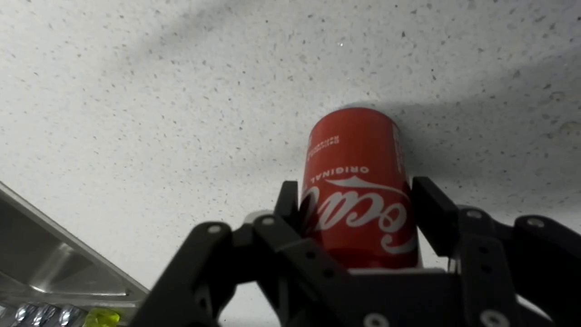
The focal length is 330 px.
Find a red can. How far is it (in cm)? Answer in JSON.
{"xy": [356, 150], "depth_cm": 16.0}
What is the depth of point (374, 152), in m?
0.159
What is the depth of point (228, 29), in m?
0.182
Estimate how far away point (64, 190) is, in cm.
35.6
